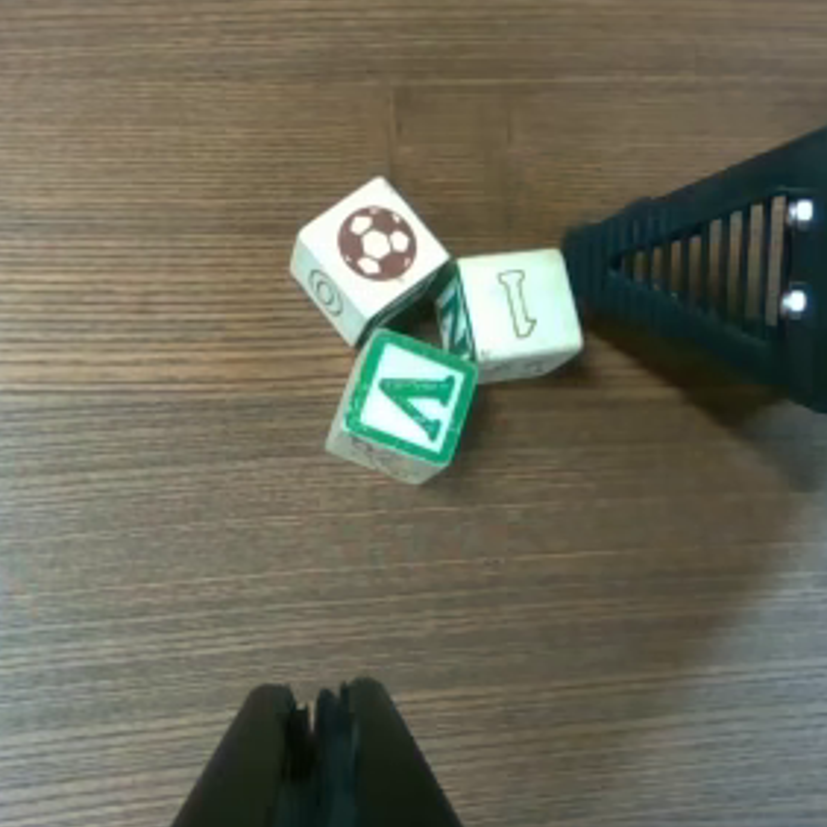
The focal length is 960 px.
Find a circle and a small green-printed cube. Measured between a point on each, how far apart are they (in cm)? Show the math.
Circle: at (373, 233), depth ≈ 25.5 cm
Small green-printed cube: at (400, 414), depth ≈ 24.4 cm
Offset in the image plane ≈ 4.9 cm
Depth offset = 25.5 - 24.4 = 1.1 cm
Total distance = √(offset in the image plane² + depth offset²) = √(4.9² + 1.1²) = 5.0 cm
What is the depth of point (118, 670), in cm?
24.9
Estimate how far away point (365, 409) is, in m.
0.243
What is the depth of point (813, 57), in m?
0.324
